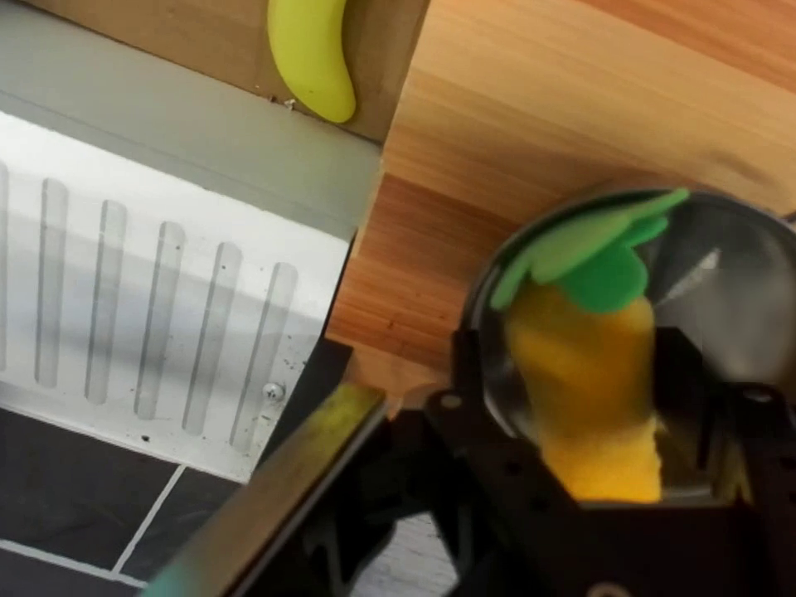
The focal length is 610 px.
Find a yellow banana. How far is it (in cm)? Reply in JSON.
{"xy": [307, 80], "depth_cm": 25.8}
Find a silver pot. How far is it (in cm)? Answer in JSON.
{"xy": [749, 287], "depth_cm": 17.7}
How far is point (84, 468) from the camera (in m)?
0.23
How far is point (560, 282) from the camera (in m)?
0.17
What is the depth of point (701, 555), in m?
0.09
